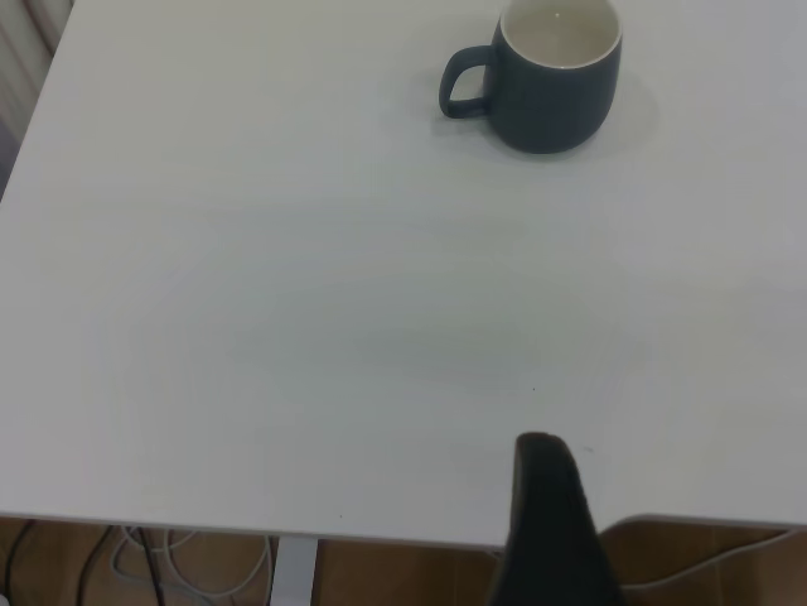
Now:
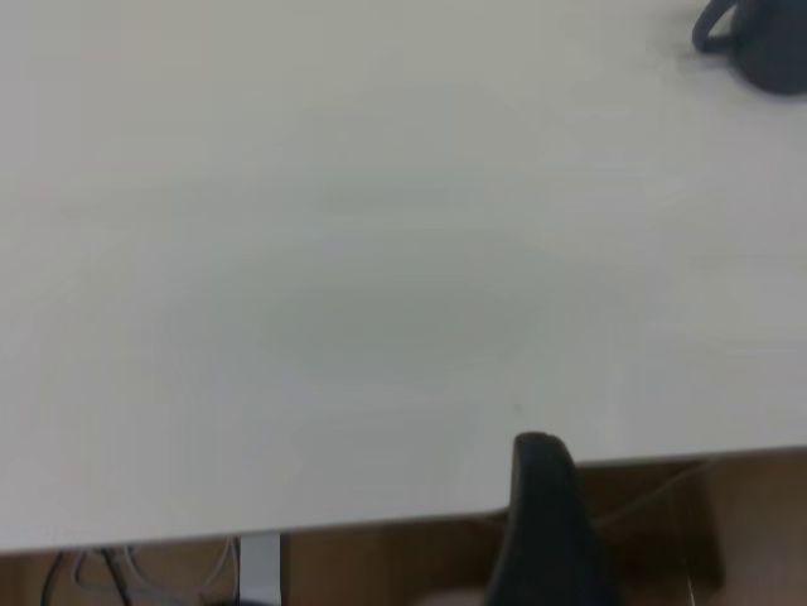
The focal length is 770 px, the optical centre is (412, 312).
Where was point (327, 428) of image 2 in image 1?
[394, 443]
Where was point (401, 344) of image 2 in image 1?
[477, 370]
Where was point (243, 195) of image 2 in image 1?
[342, 208]
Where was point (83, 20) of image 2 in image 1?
[213, 28]
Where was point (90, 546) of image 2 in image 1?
[154, 524]
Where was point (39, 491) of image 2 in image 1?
[115, 464]
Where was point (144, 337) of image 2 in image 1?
[231, 331]
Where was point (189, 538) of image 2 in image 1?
[249, 531]
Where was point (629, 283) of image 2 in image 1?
[715, 341]
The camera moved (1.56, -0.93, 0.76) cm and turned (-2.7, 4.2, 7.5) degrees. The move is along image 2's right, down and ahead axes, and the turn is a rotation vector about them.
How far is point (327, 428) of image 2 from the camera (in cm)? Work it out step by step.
In image 1: (394, 443)
Lens distortion: small
Without the rotation = (394, 443) rotated by (2.7, -4.2, -7.5) degrees = (353, 411)
Shift in x = 353 − 327 = 26 px
Pixels from centre = 353 − 412 = -59 px
Depth = (focal length × move right − pixels from centre × move ahead) / shift = (770 × 1.56 − (-59) × 0.76) / 26 = (1201.2 − (-44.84)) / 26 = 1246.04 / 26 = 47.9 cm
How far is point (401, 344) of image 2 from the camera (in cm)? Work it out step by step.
In image 1: (477, 370)
Lens distortion: small
Without the rotation = (477, 370) rotated by (2.7, -4.2, -7.5) degrees = (425, 328)
Shift in x = 425 − 401 = 24 px
Pixels from centre = 425 − 412 = 13 px
Depth = (focal length × move right − pixels from centre × move ahead) / shift = (770 × 1.56 − 13 × 0.76) / 24 = (1201.2 − 9.88) / 24 = 1191.32 / 24 = 49.6 cm
